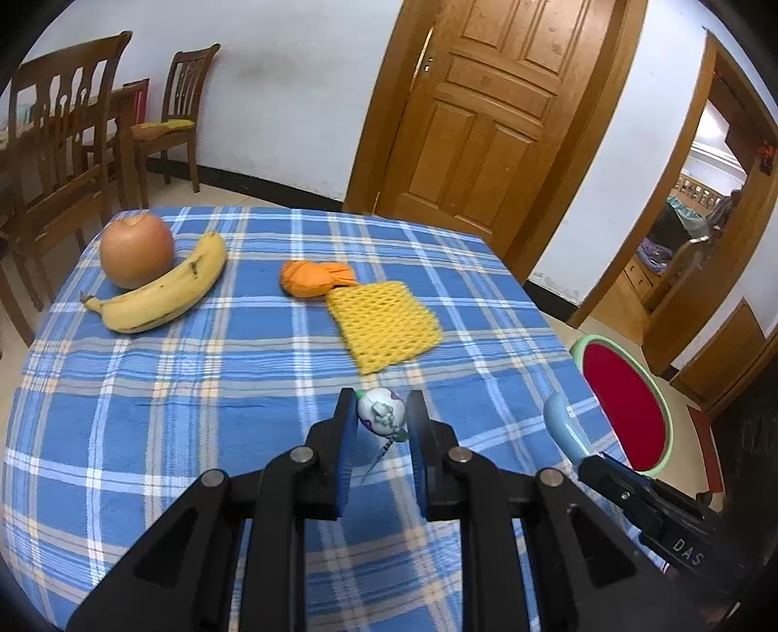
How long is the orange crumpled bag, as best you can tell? Around 6.6 cm.
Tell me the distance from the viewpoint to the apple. Around 17.0 cm.
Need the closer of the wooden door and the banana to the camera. The banana.
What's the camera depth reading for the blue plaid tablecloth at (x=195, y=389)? Around 16.3 cm.
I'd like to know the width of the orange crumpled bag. Around 2.9 cm.
